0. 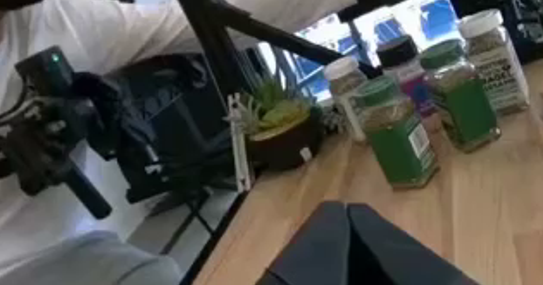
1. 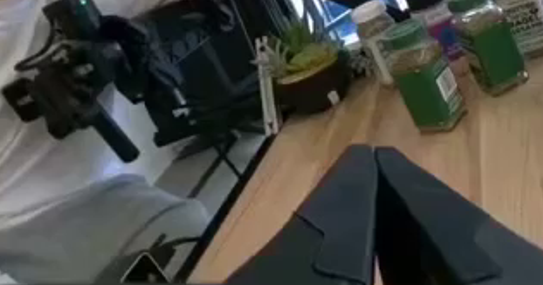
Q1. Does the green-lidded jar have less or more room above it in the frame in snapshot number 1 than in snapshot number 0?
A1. less

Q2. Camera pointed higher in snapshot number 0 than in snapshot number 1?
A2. yes

